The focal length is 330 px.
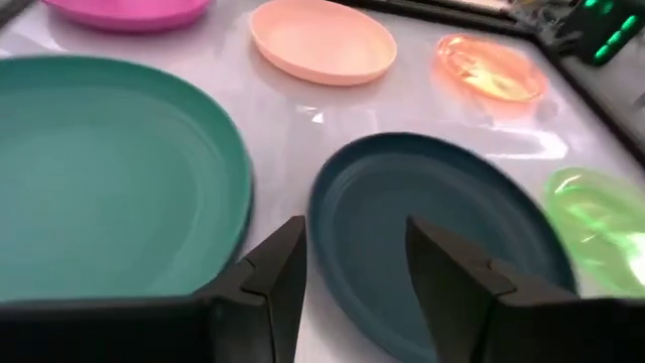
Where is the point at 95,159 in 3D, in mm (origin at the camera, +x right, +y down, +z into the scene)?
(-171, -17, 245)

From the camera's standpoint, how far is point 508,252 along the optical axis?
261 mm

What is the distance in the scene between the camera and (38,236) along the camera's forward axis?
20.2cm

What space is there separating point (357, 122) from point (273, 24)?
7.74 inches

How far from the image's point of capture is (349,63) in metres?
0.411

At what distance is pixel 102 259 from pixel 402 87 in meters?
0.351

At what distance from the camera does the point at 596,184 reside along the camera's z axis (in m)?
0.343

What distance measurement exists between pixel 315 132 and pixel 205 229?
0.480ft

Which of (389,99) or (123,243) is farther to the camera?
(389,99)

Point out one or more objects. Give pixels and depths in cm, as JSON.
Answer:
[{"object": "black plate", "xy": [368, 222], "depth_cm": 25.7}]

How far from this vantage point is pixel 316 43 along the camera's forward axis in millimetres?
426

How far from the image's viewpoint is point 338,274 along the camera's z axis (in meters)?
0.221

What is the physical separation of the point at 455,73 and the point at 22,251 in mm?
471

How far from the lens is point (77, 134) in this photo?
0.256 metres

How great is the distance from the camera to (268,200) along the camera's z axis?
259 millimetres

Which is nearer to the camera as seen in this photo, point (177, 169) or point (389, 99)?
point (177, 169)

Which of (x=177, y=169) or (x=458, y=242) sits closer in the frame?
(x=458, y=242)

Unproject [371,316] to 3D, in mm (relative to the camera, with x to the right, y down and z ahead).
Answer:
(32, 85, 208)
